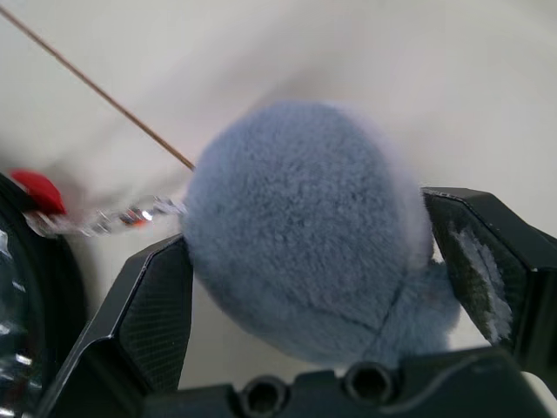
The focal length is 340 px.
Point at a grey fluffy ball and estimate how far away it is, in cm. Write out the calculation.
Pixel: (299, 227)
Opposite edges: (199, 280), (424, 204)
Apparent size = sqrt((424 - 199)**2 + (280 - 204)**2) = 237 px
Real size ~ 5.9 cm
Depth = focal length * real size / apparent size = 340 * 5.9 / 237 = 8.5 cm
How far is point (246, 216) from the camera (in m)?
0.082
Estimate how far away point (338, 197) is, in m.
0.077
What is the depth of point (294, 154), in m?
0.081
